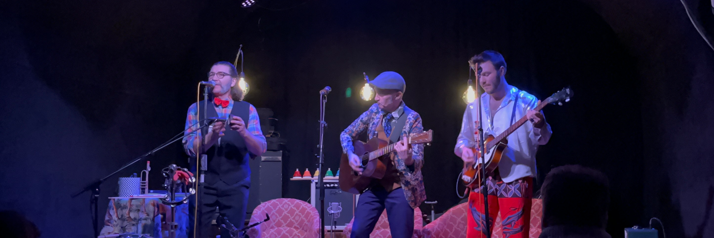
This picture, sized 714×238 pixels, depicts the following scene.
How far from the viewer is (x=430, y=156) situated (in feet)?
27.2

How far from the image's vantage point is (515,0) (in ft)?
24.7

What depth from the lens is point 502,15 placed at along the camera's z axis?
7653mm

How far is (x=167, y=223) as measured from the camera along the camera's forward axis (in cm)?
608

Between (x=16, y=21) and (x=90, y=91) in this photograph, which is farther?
(x=90, y=91)

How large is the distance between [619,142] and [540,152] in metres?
1.03

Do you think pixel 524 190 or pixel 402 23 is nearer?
pixel 524 190

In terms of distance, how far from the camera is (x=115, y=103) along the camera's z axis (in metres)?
6.23

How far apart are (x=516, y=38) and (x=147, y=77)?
15.9 feet

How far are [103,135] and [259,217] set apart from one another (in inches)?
77.6

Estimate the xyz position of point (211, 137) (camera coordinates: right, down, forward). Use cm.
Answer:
(-111, 14, 423)

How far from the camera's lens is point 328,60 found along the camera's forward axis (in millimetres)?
8851

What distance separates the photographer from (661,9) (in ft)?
16.6

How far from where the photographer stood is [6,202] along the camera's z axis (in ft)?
15.2

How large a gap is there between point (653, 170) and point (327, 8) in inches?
198

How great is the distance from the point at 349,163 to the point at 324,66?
15.0 feet

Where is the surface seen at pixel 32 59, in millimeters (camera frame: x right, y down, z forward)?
(-2901, -531, 4919)

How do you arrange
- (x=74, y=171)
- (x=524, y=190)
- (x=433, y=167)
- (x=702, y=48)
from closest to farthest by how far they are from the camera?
1. (x=524, y=190)
2. (x=702, y=48)
3. (x=74, y=171)
4. (x=433, y=167)

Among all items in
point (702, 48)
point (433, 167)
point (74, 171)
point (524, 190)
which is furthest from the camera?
point (433, 167)

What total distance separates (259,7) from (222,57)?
954 mm

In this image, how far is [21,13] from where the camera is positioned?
4724 millimetres

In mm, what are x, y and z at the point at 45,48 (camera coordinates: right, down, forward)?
(-2864, -646, 5058)

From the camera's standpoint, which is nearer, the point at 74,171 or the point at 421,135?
the point at 421,135
